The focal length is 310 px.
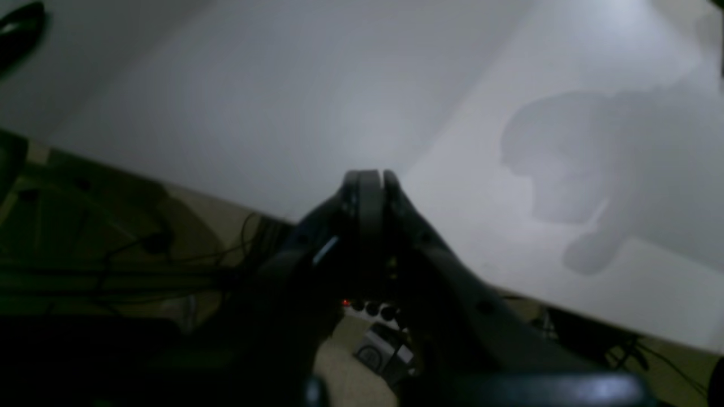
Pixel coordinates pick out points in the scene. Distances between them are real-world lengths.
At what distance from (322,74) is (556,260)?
200 millimetres

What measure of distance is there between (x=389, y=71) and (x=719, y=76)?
0.20 metres

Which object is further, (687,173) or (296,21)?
(296,21)

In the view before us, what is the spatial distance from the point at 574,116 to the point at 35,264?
2.038 feet

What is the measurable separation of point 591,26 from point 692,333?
190 millimetres

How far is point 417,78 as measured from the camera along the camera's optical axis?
0.21 m

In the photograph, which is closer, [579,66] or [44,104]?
[579,66]

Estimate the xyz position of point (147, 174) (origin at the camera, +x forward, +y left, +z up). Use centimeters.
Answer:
(23.1, 16.6, 2.4)

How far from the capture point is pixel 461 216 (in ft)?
0.60

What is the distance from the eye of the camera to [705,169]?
16.7 cm

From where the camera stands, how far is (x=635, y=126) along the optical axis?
17.8 cm

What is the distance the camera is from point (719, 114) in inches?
6.77

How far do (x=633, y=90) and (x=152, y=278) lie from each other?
71.1cm

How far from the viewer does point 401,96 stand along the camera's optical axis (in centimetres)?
21.2

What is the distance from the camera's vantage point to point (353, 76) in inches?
8.84

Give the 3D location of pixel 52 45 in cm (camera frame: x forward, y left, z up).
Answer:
(29.1, 30.7, 15.7)

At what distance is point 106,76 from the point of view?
0.27 meters

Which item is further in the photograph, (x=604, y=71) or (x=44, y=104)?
(x=44, y=104)

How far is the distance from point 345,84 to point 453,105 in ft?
0.26

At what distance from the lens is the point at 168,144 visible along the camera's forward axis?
0.24m

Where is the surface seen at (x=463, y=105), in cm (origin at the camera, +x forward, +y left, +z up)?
(20.1, -6.3, 6.6)
